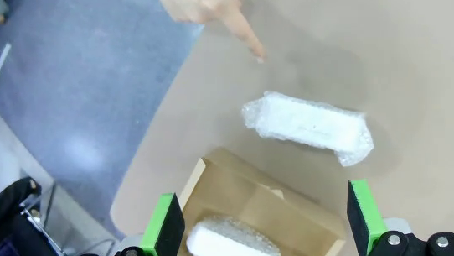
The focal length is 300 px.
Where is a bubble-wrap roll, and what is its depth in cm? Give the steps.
Position in the image: (309, 128)
Edge pixels: (241, 111), (372, 144)
Span in pixels = √((372 - 241)² + (144 - 111)²) = 135 px
Actual span ≈ 18.4 cm
Distance = focal length × actual span / span in pixels = 300 × 18.4 / 135 = 40.9 cm
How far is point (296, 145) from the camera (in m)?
0.491
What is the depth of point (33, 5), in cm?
169.7
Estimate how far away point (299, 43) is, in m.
0.483
